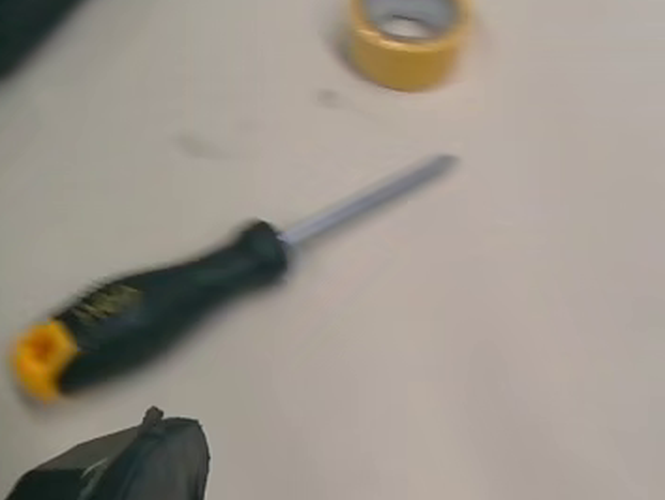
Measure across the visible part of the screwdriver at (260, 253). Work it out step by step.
True size ~ 15.9 cm
Edges: (15, 376), (454, 157)
Size in the image = sqrt((454 - 15)**2 + (376 - 157)**2) = 491 px
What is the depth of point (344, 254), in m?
0.241
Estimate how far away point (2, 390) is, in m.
0.213
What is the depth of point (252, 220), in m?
0.244
